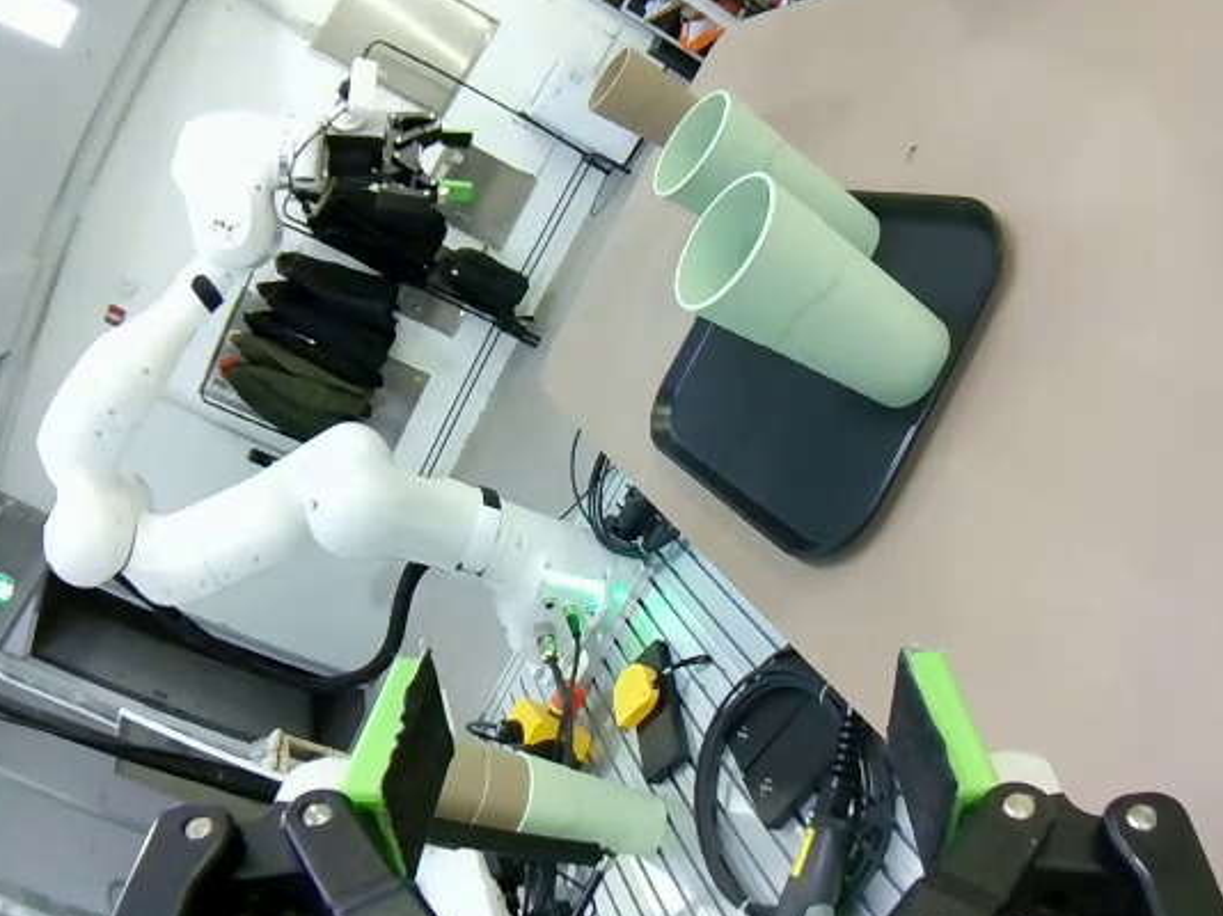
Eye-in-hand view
[INFO] the mint cups grip opening: 7.6 cm.
[INFO] depth of the mint cups: 44.2 cm.
[INFO] the tray z-depth: 55.5 cm.
[INFO] the mint cups length estimate: 17.2 cm.
[INFO] line length the mint cups near (816, 312) to the tray near (827, 463): 14.6 cm.
